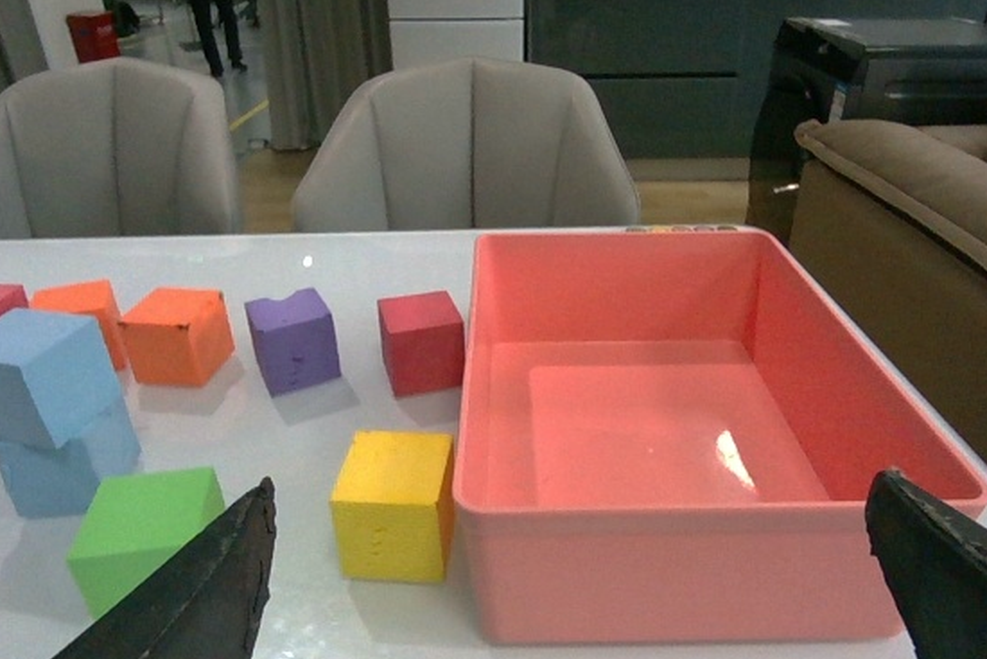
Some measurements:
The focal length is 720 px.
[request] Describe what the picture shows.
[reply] Colorful blocks sit beside an empty pink bin on a white table, with two dark gripper fingers in the foreground and grey chairs behind.
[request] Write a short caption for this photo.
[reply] Colorful blocks next to an empty pink bin on a white table.
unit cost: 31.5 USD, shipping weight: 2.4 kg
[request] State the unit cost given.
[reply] The unit cost is 31.5 USD.
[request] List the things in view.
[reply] Colored blocks, a pink bin, a white table, grey chairs, dark gripper fingers, a brown upholstered seat, a curtain and a person's legs are in view.
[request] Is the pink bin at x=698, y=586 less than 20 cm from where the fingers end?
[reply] No
